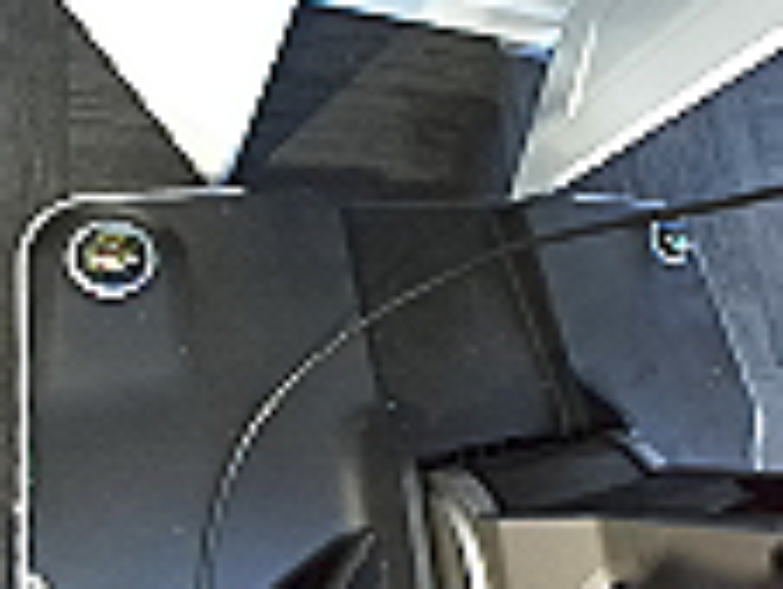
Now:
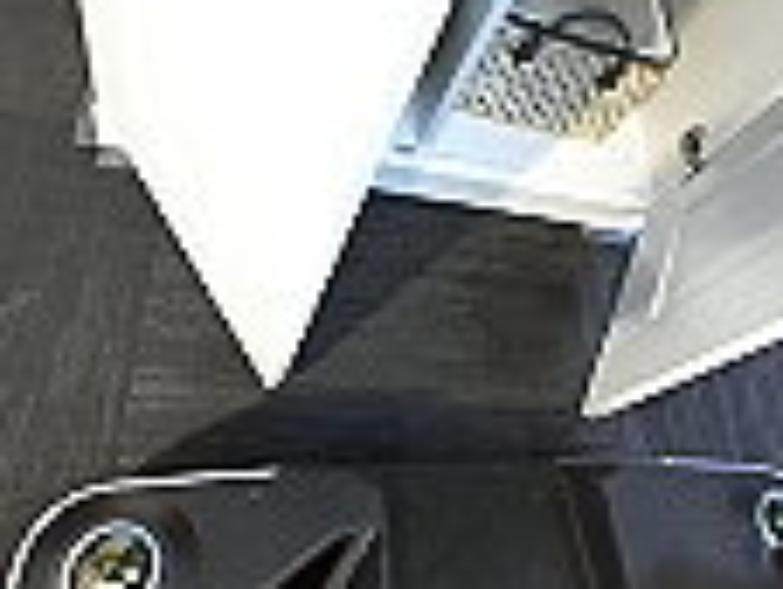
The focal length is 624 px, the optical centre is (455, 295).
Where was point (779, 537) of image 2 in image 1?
[666, 251]
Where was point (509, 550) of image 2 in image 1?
[447, 273]
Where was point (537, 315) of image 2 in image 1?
[452, 122]
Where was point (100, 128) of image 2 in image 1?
out of view
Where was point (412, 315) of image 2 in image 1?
[336, 122]
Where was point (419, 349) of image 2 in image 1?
[346, 153]
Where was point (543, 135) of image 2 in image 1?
out of view
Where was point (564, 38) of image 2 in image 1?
out of view
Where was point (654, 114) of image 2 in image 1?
out of view
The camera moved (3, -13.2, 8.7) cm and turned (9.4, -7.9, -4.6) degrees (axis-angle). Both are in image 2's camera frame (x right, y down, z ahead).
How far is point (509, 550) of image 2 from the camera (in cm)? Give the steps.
Match in image 1: (447, 273)
Lens distortion: small
With the camera's turn undone = (447, 273) rotated by (-9.4, 7.9, 4.6) degrees = (531, 379)
Disparity in y = 379 - 550 = -171 px
Pixels from centre = 379 - 295 = 84 px
Depth = (focal length * move down - pixels from centre * move ahead) / disparity = (624 * (-13.2) - 84 * 8.7) / (-171) = (-8236.8 - 730.8) / (-171) = -8967.6 / (-171) = 52.4 cm
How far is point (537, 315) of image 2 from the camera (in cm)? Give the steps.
Match in image 1: (452, 122)
Lens distortion: small
With the camera's turn undone = (452, 122) rotated by (-9.4, 7.9, 4.6) degrees = (547, 231)
Disparity in y = 231 - 315 = -84 px
Pixels from centre = 231 - 295 = -64 px
Depth = (focal length * move down - pixels from centre * move ahead) / disparity = (624 * (-13.2) - (-64) * 8.7) / (-84) = (-8236.8 - (-556.8)) / (-84) = -7680 / (-84) = 91.4 cm
